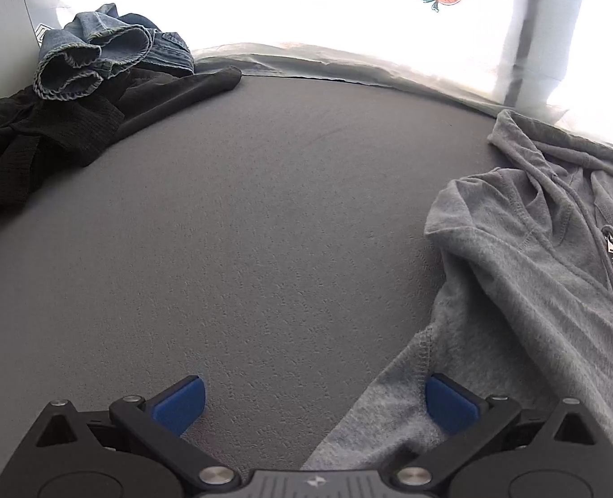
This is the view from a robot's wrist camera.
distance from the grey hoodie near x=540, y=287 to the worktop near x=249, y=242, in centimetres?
17.3 centimetres
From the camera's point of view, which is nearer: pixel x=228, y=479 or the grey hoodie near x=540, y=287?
pixel x=228, y=479
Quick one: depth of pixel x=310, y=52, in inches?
17.5 inches
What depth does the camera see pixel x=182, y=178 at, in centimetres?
27.4 centimetres
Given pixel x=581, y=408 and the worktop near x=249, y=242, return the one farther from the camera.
the worktop near x=249, y=242
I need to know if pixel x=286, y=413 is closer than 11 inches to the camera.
yes
